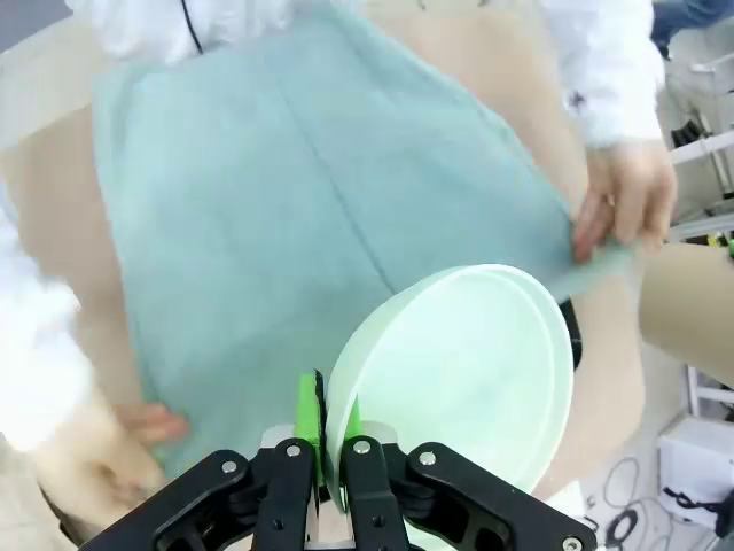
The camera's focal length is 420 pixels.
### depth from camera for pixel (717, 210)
About 1718mm.

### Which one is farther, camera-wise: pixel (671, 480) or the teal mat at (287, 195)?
Pixel (671, 480).

